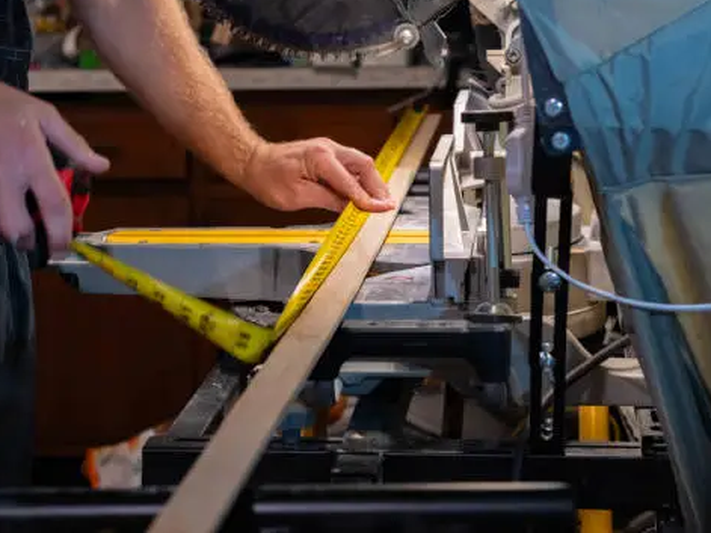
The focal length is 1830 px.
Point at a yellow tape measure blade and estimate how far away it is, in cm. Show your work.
Position in the image: (346, 225)
Edge pixels: (273, 337), (418, 113)
Size in the image = sqrt((418 - 273)^2 + (337 - 113)^2) = 267 px
True size: about 25.0 cm
Distance from the camera = focal length * true size / size in the image = 1830 * 25.0 / 267 = 171.3 cm
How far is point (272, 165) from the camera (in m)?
1.839
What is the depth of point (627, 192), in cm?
123.0
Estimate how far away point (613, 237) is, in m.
1.242
